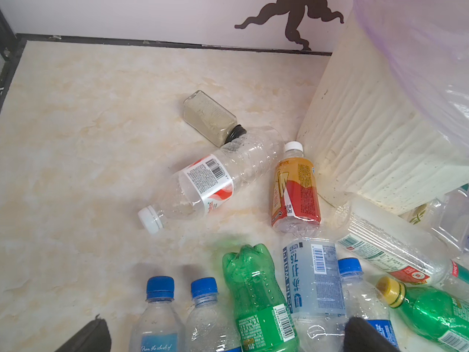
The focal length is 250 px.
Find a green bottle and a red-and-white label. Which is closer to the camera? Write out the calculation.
Green bottle: pixel (268, 333), depth ≈ 24.6 cm
Red-and-white label: pixel (209, 175), depth ≈ 31.5 cm
Depths: 24.6 < 31.5
Closer to the camera: green bottle
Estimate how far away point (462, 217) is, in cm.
35.2
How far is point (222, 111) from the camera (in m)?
0.396
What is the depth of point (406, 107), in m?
0.230
